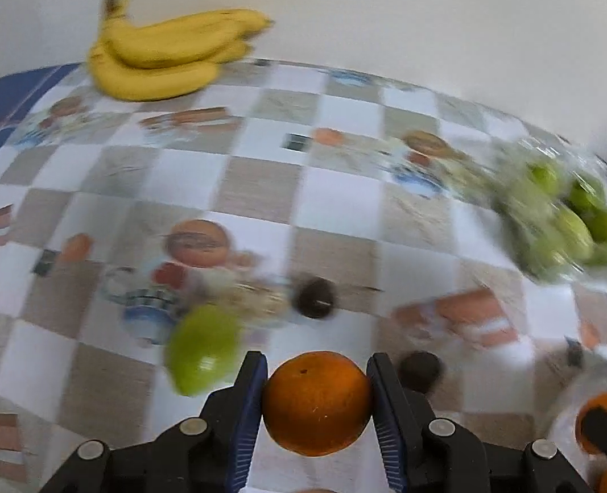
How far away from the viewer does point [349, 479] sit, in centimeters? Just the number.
17.1
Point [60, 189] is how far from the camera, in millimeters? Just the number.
267
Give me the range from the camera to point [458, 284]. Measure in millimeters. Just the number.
248
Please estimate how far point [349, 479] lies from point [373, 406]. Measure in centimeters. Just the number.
10.7
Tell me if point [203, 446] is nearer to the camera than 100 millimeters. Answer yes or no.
yes
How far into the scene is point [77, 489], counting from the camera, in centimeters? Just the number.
5.0
